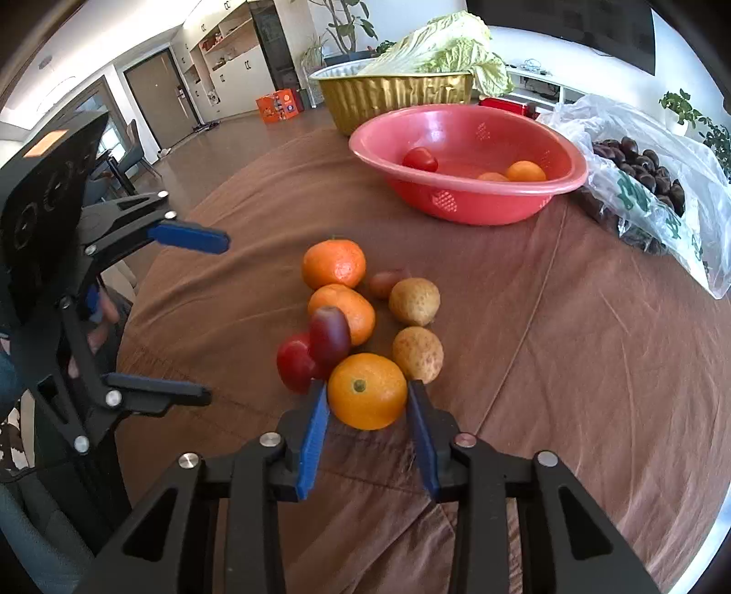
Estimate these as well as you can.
How far back from the lens is pixel (293, 308) in metres? Tell me briefly. Pixel (293, 308) sits about 0.178 m away.
Depth reading at pixel (336, 522) in metres? Tell me briefly. Close to 0.102 m.
Distance of pixel (519, 403) from the lens in metres? Tell me briefly. The depth is 0.120 m.
Which one's further back, pixel (586, 176) or pixel (182, 131)? Tell me briefly. That would be pixel (182, 131).
Find the distance between pixel (296, 251) and the camera. Answer in metres. Tell me briefly. Estimated at 0.209 m.
How far off is pixel (413, 220) from whoever took this picture in metres? Tell me briefly. Around 0.207 m.
How long would a straight line from pixel (413, 220) to pixel (293, 308) be in metres? Tell me briefly. That's roughly 0.113 m.
